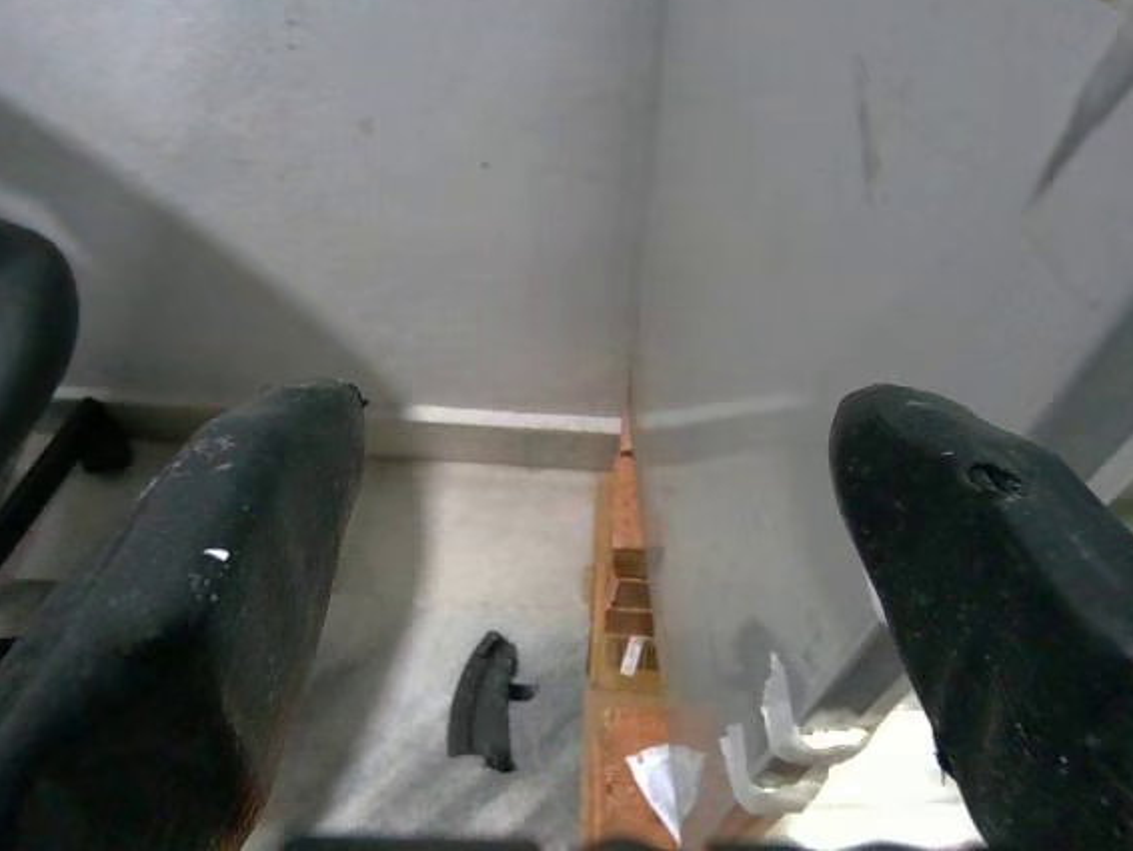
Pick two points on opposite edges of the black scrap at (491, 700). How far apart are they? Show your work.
True size ≈ 10.9 cm
Edges: (477, 755), (509, 639)
Size in the image = sqrt((509 - 477)^2 + (755 - 639)^2) = 120 px
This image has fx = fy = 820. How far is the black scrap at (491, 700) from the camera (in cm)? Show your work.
Distance from the camera = focal length * true size / size in the image = 820 * 10.9 / 120 = 74.5 cm
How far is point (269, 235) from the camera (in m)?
0.716
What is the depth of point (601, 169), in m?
0.626
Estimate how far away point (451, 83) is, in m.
0.586
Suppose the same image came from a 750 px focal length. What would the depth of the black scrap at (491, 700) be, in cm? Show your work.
Distance from the camera = focal length * true size / size in the image = 750 * 10.9 / 120 = 68.1 cm
